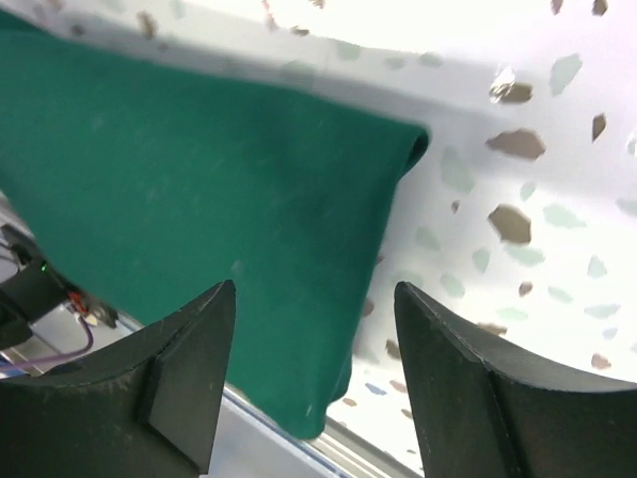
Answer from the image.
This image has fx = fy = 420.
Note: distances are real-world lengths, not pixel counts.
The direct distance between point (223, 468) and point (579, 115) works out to 0.726 meters.
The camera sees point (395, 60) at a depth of 0.170 meters.
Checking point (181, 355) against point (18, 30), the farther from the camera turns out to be point (18, 30).
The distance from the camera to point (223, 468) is 0.683 meters.
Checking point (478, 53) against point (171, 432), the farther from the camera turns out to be point (478, 53).
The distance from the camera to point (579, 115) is 0.147 meters.
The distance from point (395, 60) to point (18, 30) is 0.234 meters.
